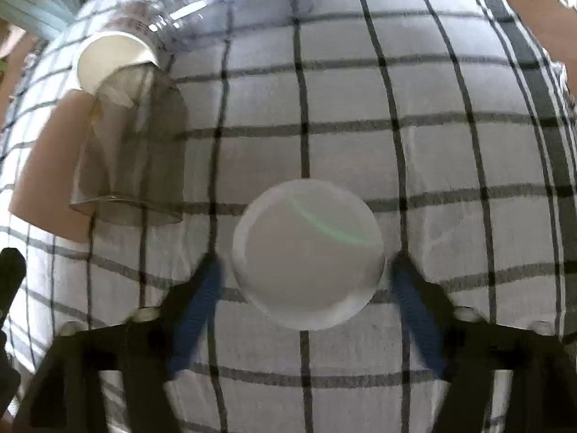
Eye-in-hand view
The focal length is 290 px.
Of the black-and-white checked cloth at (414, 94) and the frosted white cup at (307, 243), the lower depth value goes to the frosted white cup.
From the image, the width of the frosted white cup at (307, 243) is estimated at 2.2 in.
